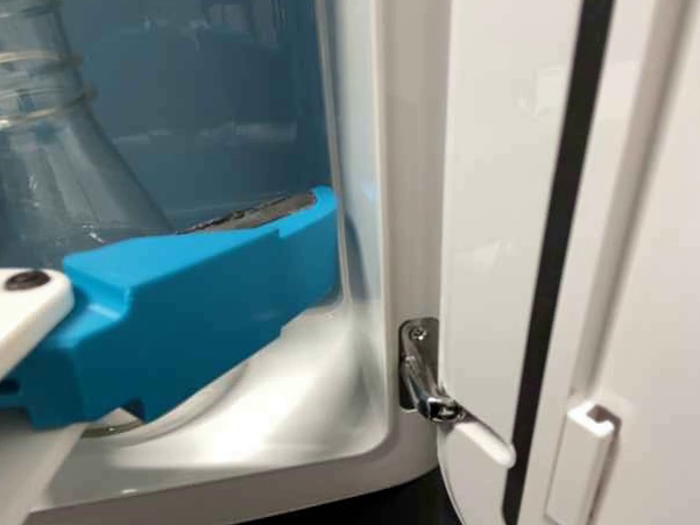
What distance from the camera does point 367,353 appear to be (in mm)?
178

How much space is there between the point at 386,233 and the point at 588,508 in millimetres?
76

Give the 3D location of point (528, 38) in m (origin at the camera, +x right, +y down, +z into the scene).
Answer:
(0.030, -0.037, 0.086)

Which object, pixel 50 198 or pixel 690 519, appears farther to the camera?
pixel 50 198

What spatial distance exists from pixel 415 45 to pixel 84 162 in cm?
11.0

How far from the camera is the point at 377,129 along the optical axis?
118 millimetres

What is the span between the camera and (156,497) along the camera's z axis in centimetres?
16.3

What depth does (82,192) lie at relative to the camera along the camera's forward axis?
160mm

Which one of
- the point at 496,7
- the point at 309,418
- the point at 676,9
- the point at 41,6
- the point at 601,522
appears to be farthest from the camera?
the point at 309,418

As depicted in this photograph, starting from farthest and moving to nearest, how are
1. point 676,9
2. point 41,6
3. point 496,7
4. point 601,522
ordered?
point 41,6 > point 601,522 > point 496,7 > point 676,9

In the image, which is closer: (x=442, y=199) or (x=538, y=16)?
(x=538, y=16)

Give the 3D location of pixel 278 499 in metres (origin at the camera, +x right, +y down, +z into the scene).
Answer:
(-0.024, 0.080, 0.171)

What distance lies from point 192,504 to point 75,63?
0.142 metres

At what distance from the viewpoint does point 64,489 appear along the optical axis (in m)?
0.163

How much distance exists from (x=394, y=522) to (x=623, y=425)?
9.8cm

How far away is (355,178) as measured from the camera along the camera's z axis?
0.500ft

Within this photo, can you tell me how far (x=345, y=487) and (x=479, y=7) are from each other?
0.149m

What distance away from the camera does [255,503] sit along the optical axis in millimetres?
170

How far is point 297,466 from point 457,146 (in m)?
0.114

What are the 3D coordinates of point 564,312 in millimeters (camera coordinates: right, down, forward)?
(41, 10, 98)

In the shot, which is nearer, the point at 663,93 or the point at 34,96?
the point at 663,93

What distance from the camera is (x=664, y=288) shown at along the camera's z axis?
85 mm

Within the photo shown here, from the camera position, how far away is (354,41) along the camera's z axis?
12.7cm
